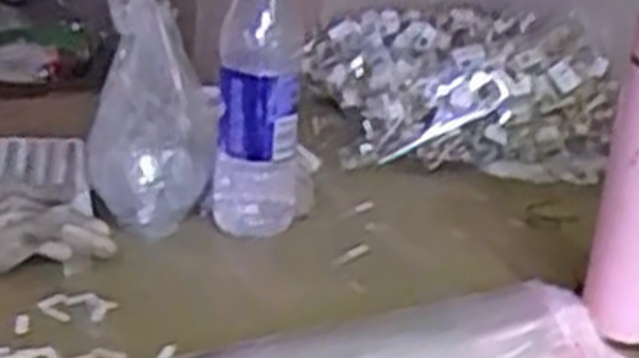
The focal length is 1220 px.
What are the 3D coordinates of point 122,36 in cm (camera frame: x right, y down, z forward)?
(-15.2, -11.0, 94.4)

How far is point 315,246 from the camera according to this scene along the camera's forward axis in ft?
3.074

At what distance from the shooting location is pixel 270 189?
0.946 m

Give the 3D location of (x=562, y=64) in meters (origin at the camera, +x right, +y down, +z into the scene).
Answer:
(0.215, -0.101, 1.092)

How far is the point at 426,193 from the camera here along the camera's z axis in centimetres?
105.9

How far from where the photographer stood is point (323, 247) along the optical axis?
3.062 feet

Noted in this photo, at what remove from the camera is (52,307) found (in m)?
0.808

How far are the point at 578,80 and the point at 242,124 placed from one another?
0.335 meters

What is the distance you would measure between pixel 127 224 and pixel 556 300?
0.323m

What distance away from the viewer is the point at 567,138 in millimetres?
1099

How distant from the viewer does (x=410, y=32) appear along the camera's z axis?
1221 mm

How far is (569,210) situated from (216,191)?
0.998 feet

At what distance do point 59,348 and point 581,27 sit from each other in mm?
590

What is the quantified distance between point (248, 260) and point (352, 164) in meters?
0.185

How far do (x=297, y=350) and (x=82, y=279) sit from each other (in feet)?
0.581

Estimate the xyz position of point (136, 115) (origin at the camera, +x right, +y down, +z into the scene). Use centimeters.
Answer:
(-14.0, -4.8, 93.7)

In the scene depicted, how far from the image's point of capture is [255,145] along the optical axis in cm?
90.7

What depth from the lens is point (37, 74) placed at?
2.801 m
